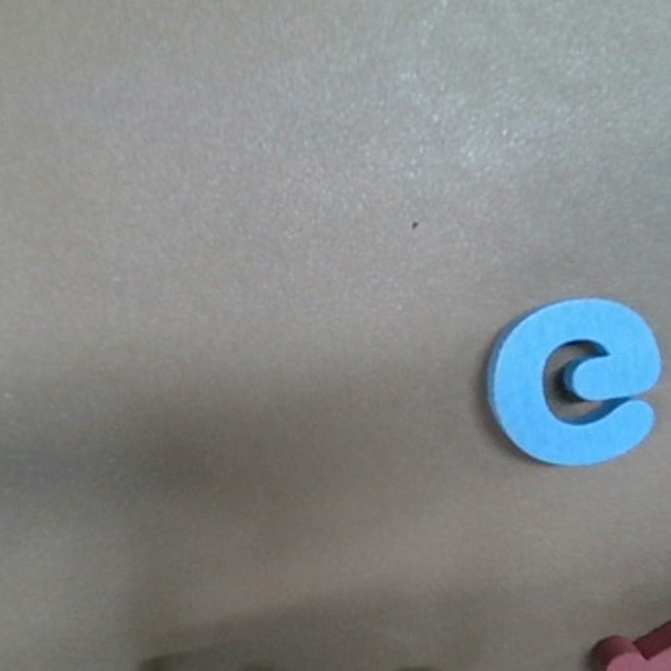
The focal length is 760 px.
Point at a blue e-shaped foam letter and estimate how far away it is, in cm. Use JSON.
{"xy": [624, 365], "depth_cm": 14.0}
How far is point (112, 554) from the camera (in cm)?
15.4
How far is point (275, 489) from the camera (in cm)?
15.2
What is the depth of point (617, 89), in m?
0.14
